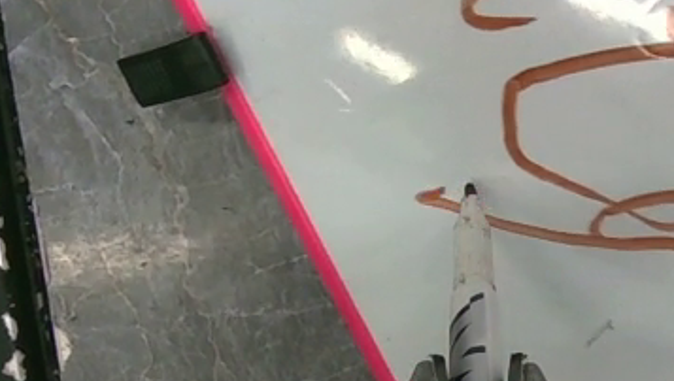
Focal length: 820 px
| closest to lens, the surface at [304, 49] or the surface at [167, 170] | The surface at [304, 49]. |
| the surface at [546, 276] camera distance | 18.7 centimetres. |
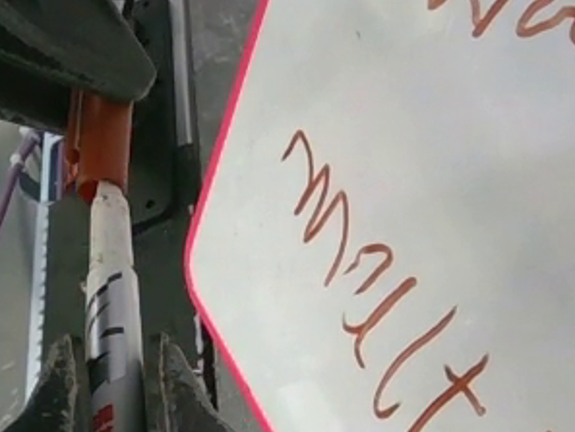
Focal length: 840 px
| closest to lens, the surface at [14, 289] or the surface at [415, 20] | The surface at [415, 20]. |
| the surface at [60, 243] camera distance | 54.2 centimetres. |
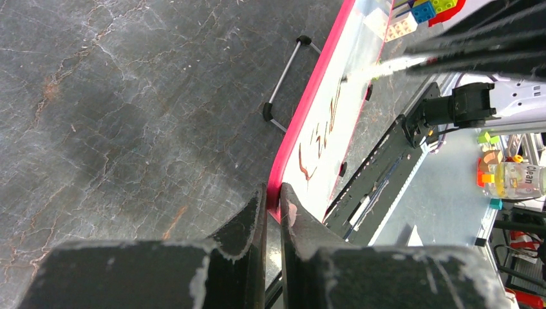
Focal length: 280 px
| closest to lens, the surface at [474, 203] or the surface at [190, 181] | The surface at [190, 181]. |
| the surface at [85, 224] camera distance | 26.1 centimetres. |
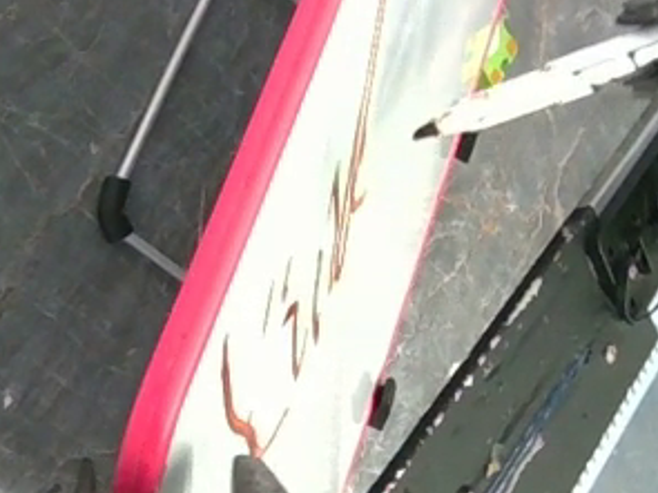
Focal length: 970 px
| closest to lens, the surface at [641, 449] or the surface at [181, 264] | The surface at [181, 264]. |
| the surface at [50, 99] camera distance | 36.6 centimetres. |
